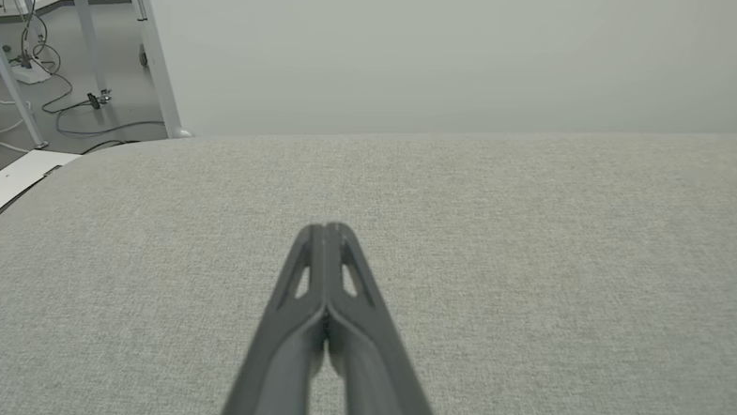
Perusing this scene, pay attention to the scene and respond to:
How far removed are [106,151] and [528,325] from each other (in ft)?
1.49

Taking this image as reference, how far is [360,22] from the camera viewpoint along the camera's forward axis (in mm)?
632

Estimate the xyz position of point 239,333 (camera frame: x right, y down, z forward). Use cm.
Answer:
(-7.4, 7.3, 25.8)

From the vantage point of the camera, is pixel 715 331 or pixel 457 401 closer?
pixel 457 401

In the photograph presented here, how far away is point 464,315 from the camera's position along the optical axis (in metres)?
0.27

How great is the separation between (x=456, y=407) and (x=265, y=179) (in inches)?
9.56

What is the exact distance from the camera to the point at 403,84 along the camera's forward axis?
2.238 ft

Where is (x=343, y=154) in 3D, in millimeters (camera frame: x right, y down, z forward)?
(-24, -51, 436)

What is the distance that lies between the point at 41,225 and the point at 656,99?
763 mm

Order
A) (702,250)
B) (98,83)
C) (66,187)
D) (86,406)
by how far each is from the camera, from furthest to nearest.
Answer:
(98,83)
(66,187)
(702,250)
(86,406)

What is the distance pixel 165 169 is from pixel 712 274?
0.42 metres

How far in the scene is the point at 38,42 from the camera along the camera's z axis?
1.92 m

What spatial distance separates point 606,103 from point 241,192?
1.812 ft

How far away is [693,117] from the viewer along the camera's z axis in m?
0.69

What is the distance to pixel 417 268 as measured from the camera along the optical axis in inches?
11.82

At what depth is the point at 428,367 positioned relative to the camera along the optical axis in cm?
24.5

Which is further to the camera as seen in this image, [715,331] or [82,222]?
[82,222]

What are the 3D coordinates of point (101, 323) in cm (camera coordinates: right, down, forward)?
(-16.4, 7.2, 26.4)

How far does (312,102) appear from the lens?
70.8cm

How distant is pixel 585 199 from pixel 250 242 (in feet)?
0.82

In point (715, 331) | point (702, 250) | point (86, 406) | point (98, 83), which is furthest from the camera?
point (98, 83)

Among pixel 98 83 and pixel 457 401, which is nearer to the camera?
pixel 457 401

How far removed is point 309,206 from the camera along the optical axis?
35.5cm
